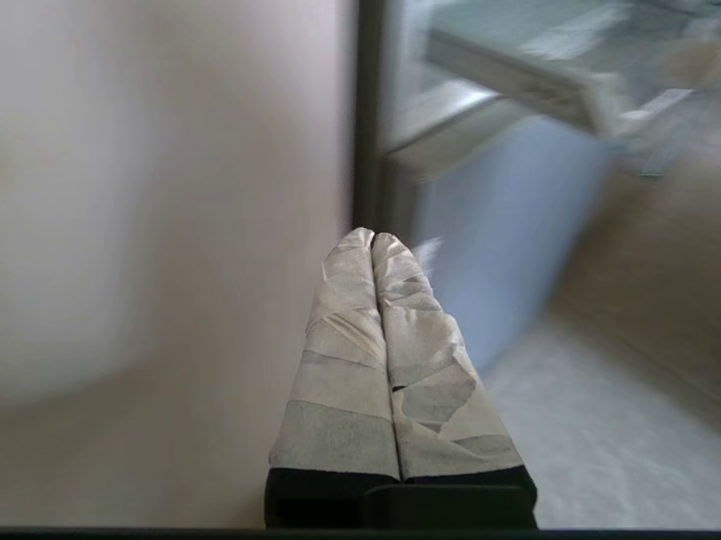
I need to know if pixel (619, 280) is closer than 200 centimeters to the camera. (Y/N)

Y

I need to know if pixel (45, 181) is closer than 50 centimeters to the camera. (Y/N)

Y

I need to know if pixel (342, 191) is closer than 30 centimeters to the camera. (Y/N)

N

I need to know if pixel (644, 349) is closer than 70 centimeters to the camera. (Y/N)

N

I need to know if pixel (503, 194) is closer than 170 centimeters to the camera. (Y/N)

Y

